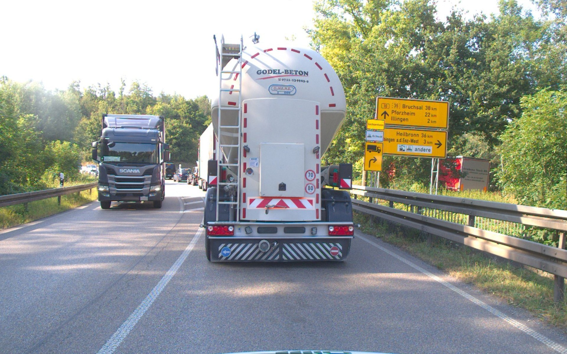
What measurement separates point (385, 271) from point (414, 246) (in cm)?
258

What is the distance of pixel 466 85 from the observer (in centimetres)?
2436

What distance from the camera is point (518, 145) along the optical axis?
48.7 feet

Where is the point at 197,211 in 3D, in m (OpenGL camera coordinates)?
(-3.57, -1.40, -18.86)

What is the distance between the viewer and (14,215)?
1436 cm

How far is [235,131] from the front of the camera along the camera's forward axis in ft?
27.8

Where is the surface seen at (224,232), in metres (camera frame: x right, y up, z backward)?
(-1.02, -0.88, -7.62)

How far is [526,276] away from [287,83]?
4774 mm

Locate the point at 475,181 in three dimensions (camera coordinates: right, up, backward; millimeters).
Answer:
(16275, -588, -41417)

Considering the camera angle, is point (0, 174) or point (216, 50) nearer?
point (216, 50)

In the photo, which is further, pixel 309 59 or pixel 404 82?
pixel 404 82

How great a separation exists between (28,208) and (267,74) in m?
11.2

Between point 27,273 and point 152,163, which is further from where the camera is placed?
point 152,163

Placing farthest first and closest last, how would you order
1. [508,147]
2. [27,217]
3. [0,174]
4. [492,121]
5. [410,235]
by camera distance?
[492,121]
[0,174]
[508,147]
[27,217]
[410,235]

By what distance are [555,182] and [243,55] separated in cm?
1151

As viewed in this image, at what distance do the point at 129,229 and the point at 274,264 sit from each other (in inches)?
235

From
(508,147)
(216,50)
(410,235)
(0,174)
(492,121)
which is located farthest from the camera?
(492,121)

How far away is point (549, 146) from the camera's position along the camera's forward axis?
47.7 ft

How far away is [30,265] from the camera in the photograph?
7776mm

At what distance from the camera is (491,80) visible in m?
24.0

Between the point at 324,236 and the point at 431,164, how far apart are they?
17150mm

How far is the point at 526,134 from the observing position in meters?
14.5

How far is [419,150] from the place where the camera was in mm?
17771
